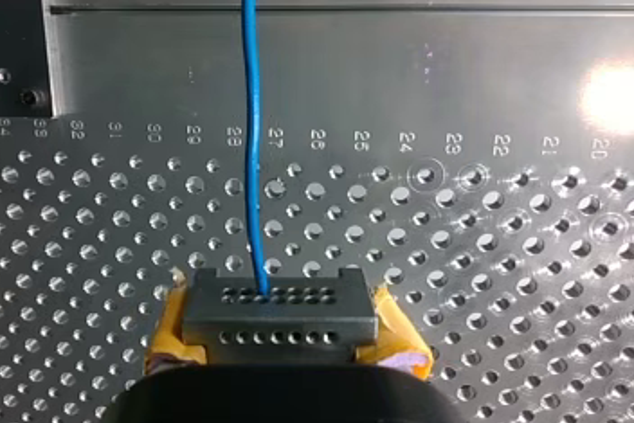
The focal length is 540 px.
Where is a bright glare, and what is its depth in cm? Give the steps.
Location: (615, 94)
Opposite edges: (615, 65), (615, 132)
Size in pixels = 132 - 65 = 67 px
Physical size ~ 2.7 cm
Depth = focal length * physical size / size in pixels = 540 * 2.7 / 67 = 21.8 cm
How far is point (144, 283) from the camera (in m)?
0.290
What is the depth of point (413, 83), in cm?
23.7
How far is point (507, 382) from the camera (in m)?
0.271
